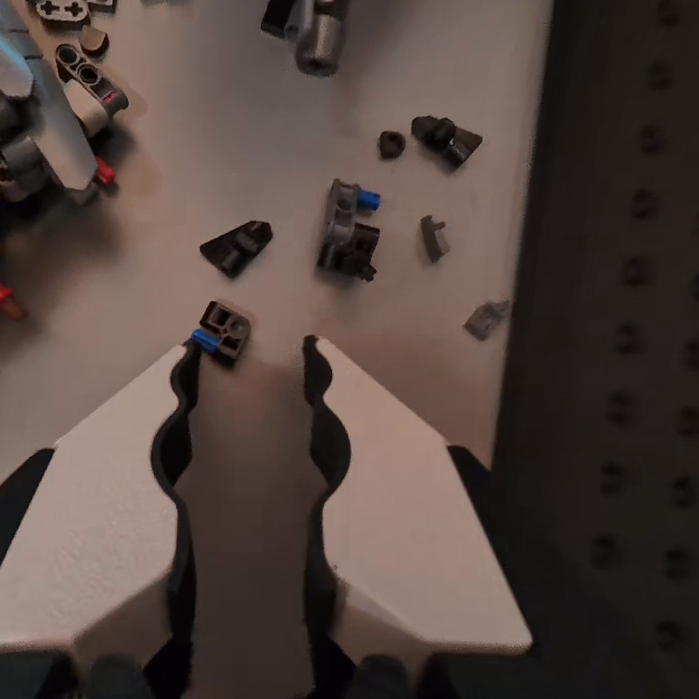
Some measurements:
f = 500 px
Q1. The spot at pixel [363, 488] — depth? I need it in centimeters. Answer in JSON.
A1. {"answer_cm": 8.4}

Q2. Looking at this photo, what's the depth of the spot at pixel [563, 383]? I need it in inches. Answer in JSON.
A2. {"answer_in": 6.7}

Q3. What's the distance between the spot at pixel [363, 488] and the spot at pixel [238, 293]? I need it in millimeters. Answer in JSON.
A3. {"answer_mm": 96}

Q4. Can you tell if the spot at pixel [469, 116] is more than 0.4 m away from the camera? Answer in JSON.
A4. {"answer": false}

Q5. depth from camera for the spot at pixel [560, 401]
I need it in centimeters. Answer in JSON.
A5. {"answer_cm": 17.0}

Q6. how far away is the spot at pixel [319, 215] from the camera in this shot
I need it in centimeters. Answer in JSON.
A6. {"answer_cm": 17.4}

